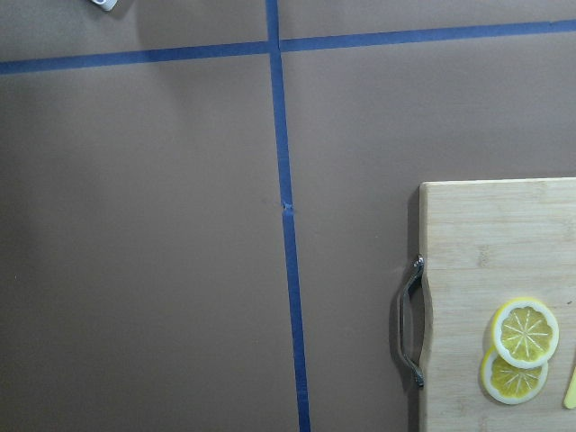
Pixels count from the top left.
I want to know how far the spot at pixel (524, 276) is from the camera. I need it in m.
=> 0.35 metres
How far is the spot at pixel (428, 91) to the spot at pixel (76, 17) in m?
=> 0.30 metres
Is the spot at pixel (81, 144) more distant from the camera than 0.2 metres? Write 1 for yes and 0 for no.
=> 1
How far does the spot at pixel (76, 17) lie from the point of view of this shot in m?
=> 0.35 metres
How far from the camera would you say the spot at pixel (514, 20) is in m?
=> 0.35 metres
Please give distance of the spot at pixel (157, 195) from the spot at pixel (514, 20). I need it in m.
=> 0.34 metres
